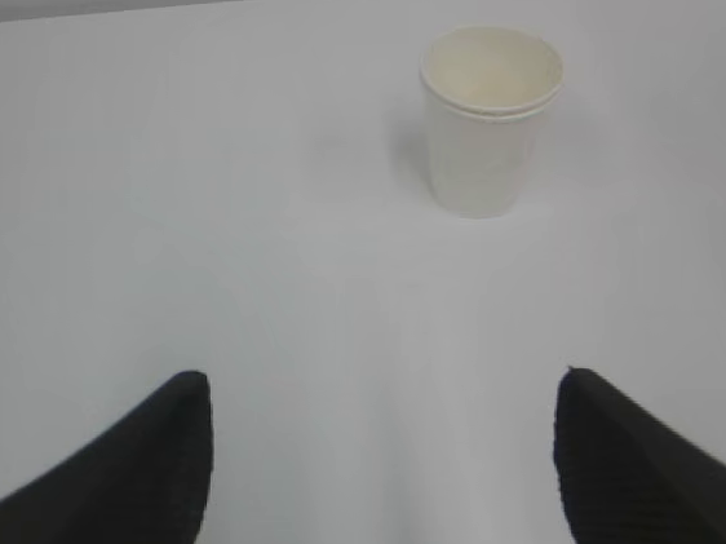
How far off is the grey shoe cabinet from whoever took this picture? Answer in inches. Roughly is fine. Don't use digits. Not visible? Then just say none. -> none
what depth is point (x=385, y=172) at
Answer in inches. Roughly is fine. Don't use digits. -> fifteen inches
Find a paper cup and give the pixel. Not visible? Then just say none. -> (x=488, y=118)
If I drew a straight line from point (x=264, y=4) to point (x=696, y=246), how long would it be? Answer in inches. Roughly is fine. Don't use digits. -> fifteen inches
